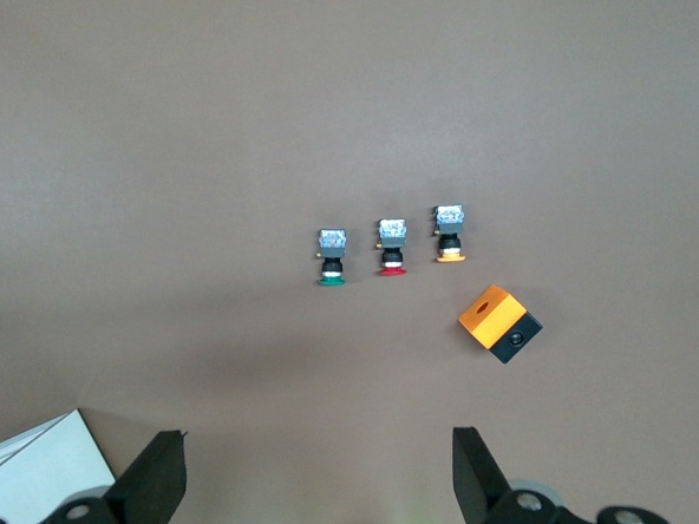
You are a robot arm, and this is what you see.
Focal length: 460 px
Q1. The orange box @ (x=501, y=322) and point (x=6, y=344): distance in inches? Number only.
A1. 28

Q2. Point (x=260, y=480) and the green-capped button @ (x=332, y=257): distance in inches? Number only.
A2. 15

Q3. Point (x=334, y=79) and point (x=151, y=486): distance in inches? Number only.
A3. 23

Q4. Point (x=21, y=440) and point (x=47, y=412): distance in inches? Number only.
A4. 3

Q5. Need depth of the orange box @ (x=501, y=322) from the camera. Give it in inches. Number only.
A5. 23

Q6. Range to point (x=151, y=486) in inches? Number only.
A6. 5

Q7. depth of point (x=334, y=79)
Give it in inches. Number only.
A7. 24

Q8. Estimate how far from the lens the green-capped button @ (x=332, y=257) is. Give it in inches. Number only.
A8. 25

